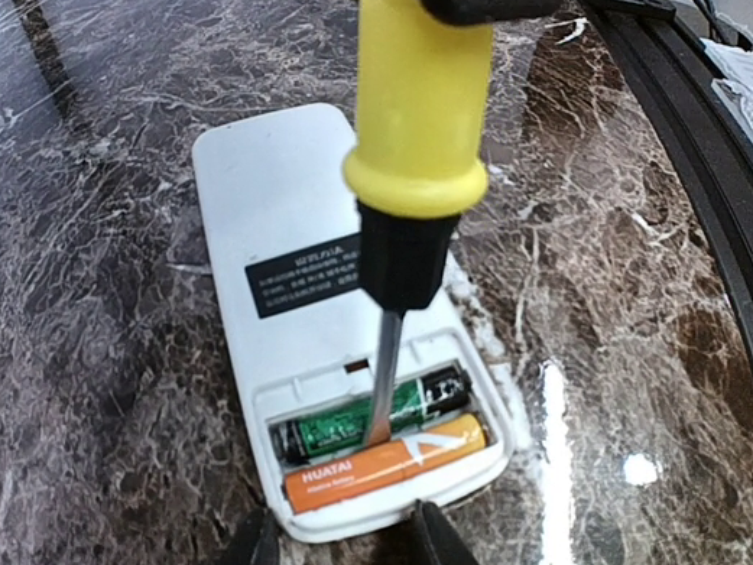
(1) Which of the remote control seen at (276, 181) or the batteries seen at (389, 467) could be slid left, as the camera sees it, without getting any closer to the other?
Solution: the remote control
(2) Which horizontal direction in the image must a gripper holding the remote control seen at (276, 181) go to deliver it to the batteries seen at (389, 467), left or right?
Solution: right
(3) By the rule that equal-sized things look smaller with distance, which of two equal-sized objects at these positions would seem largest, the batteries seen at (389, 467) or the remote control seen at (276, 181)?
Solution: the batteries
(4) By the rule that equal-sized things look smaller with distance, which of two equal-sized objects at these positions would seem largest, the batteries seen at (389, 467) or the screwdriver seen at (418, 104)?
Solution: the screwdriver
